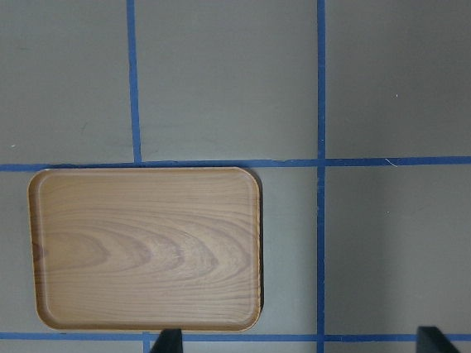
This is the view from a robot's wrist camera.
Prompt: Width across the tray near (142, 248), please.
A: 51.4 cm B: 19.1 cm C: 11.6 cm D: 31.3 cm
Response: D

Prompt: Estimate how far from the lens the tray near (142, 248) is.
A: 24.3 cm B: 113.3 cm C: 244.6 cm D: 52.4 cm
Response: D

